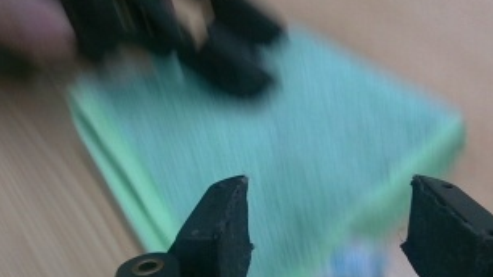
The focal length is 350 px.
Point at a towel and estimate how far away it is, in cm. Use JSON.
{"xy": [329, 140], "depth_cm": 15.0}
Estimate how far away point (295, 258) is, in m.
0.125
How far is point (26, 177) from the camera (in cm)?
16.0
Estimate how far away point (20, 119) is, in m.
0.180
